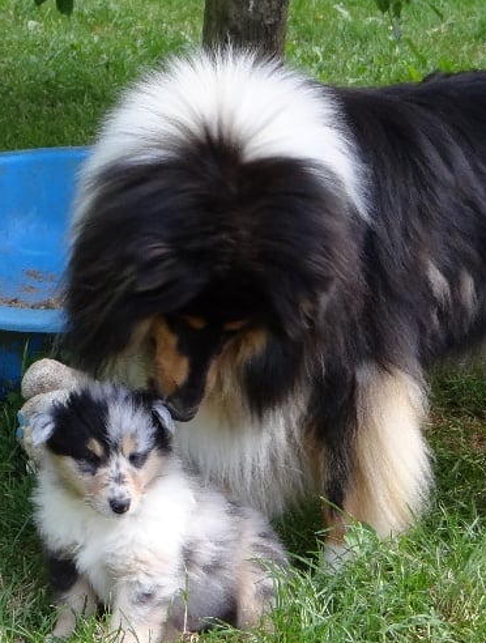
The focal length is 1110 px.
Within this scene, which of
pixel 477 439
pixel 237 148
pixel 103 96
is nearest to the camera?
pixel 237 148

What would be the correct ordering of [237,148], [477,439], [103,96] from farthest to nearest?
[103,96] → [477,439] → [237,148]

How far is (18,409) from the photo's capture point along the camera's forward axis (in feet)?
12.3

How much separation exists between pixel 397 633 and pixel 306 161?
1.20 m

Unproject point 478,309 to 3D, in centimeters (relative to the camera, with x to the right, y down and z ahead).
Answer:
(68, -4, 322)

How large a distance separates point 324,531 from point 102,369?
0.82 m

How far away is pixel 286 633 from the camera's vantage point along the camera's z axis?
269 centimetres

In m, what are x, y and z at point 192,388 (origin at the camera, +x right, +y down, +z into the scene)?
(-0.12, 0.16, 2.60)

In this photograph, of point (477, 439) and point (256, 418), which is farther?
point (477, 439)

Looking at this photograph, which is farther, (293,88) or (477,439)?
(477,439)

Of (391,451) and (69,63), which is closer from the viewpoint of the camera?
(391,451)

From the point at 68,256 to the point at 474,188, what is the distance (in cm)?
112

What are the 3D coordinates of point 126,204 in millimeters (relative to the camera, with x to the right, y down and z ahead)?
(-272, -272, 2586)

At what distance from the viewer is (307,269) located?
8.21 feet

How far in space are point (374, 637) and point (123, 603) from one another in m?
0.63

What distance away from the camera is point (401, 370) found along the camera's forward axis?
2960 mm

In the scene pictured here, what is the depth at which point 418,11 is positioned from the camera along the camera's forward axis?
8.12 metres

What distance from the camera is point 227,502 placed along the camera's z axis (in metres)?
3.01

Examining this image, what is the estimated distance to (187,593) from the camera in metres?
2.75

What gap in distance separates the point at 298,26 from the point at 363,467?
517 cm

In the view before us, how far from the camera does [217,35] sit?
456cm

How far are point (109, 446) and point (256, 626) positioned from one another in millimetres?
616

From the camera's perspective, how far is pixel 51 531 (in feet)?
9.08
